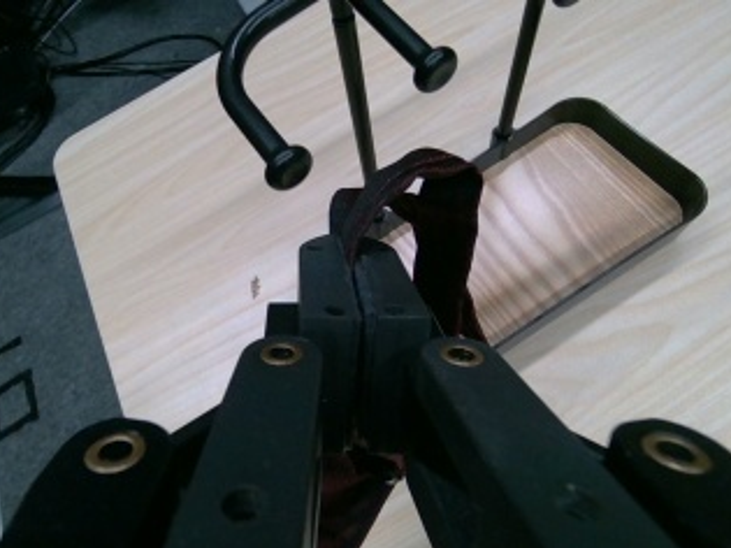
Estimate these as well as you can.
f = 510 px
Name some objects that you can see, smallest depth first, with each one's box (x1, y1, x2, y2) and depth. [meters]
1. black metal hook stand: [216, 0, 457, 190], 0.128 m
2. black cable: [51, 35, 223, 77], 1.422 m
3. black cable: [35, 26, 79, 56], 1.513 m

